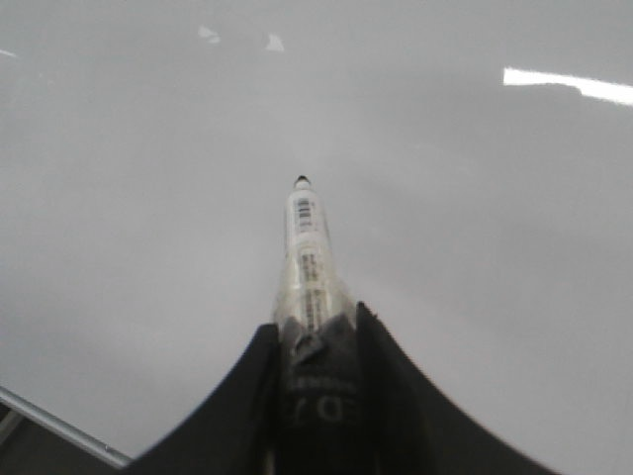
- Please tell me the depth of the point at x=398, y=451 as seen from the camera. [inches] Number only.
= 2.7
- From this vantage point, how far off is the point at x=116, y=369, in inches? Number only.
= 16.1
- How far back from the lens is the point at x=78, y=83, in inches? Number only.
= 13.9
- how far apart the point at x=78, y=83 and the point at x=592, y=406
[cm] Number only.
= 38.6
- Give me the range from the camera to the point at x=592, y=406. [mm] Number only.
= 264
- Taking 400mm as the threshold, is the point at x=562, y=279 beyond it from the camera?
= no
